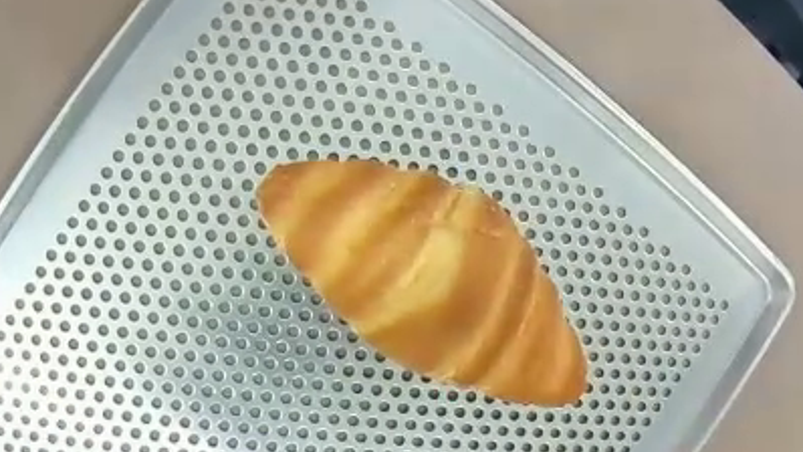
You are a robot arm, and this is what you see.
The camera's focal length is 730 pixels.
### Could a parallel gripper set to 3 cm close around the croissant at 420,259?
No

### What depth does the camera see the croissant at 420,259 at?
24.2 cm

